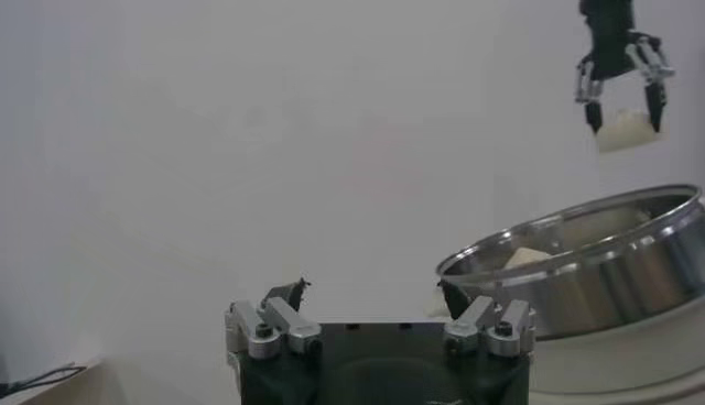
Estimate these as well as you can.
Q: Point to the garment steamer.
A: Not in this picture
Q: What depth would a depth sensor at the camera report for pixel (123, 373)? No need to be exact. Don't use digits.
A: Sixty-nine centimetres
